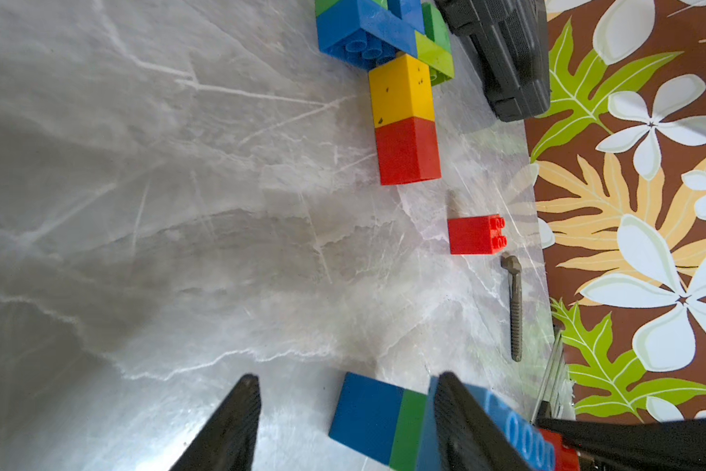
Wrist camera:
From what you can see, is the yellow brick located at (399, 82) narrow enough to fit between fingers opened to 6 centimeters? Answer yes or no.

Yes

In camera-relative terms, what left/right, up/down and forward/back movement carries the yellow brick located at (399, 82) to the position of the blue brick located at (360, 33)? Report lengths in cm. Count right and down and forward as positive.

(-2.7, -1.7, -2.6)

